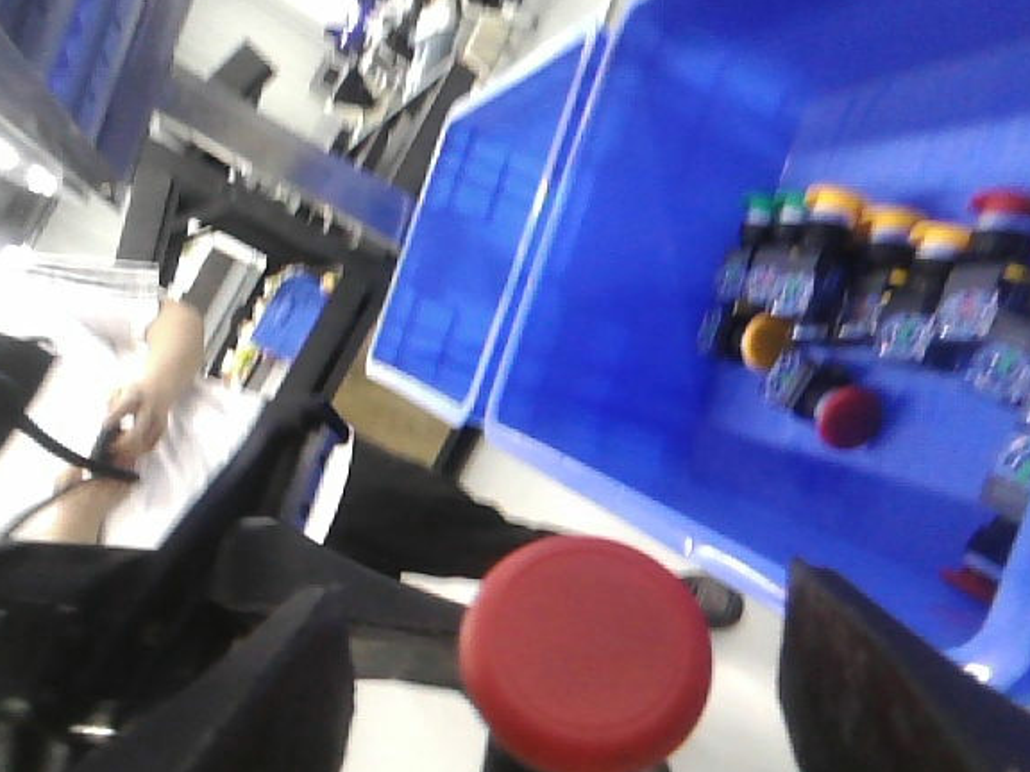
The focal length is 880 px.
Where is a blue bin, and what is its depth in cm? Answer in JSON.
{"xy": [499, 161], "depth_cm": 102.8}
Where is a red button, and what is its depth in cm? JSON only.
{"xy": [585, 644], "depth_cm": 13.3}
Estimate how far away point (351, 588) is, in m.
0.192
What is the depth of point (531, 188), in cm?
104.4
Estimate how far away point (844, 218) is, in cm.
51.3
